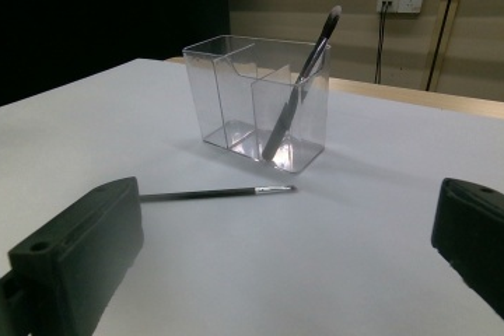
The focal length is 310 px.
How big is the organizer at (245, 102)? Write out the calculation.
Actual size ≈ 13.2 cm
Edges: (193, 96), (327, 110)
Size in pixels = √((327 − 193)² + (110 − 96)²) = 135 px
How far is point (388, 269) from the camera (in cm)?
19.0
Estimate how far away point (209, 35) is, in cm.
128.5
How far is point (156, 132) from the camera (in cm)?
36.9
